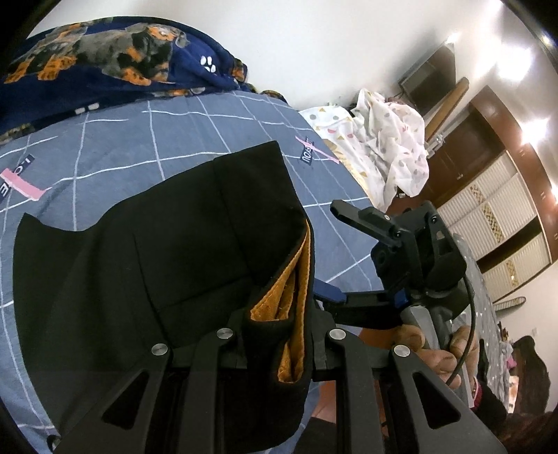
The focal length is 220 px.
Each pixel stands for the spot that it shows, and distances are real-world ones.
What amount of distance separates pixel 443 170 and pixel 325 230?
407.0cm

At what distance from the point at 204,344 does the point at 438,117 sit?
2.673 meters

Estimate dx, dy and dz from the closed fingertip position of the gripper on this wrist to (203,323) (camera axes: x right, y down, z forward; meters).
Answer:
(-0.052, 0.025, 0.001)

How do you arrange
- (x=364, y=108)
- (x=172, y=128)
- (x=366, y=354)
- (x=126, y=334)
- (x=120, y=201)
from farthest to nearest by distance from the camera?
(x=364, y=108) → (x=172, y=128) → (x=120, y=201) → (x=126, y=334) → (x=366, y=354)

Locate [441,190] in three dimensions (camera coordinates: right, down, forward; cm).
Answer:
(301.7, -84.7, 308.9)

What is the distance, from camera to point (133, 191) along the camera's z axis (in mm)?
204

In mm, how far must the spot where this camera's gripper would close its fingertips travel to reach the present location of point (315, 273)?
167

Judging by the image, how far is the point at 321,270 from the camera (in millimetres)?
297

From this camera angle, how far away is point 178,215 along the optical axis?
13.8cm

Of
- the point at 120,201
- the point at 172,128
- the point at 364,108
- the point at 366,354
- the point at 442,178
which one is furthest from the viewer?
the point at 442,178

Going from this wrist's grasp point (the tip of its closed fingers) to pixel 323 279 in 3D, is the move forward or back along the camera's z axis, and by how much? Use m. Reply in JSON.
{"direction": "forward", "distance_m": 0.160}

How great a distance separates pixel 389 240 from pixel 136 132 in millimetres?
348

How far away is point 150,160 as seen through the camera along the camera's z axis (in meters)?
0.237

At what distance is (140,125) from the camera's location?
0.251 meters

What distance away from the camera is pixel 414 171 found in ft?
2.649

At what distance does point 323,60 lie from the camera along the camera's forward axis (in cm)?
59.0

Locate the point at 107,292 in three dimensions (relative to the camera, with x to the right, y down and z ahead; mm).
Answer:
(-146, 48, 133)

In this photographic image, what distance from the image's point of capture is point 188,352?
6.8 cm

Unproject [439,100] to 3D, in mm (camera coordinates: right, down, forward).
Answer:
(1250, -1053, 1060)

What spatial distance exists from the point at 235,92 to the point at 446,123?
296.6cm

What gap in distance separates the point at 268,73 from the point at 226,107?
0.311 meters

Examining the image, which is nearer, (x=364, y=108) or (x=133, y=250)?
(x=133, y=250)

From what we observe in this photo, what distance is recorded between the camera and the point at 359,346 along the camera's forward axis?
0.068 meters

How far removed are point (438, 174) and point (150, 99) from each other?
14.077 feet

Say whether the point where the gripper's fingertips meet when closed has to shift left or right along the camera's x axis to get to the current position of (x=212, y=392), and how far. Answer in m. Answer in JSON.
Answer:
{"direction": "left", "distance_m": 0.019}

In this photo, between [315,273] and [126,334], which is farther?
[315,273]

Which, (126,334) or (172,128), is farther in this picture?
(172,128)
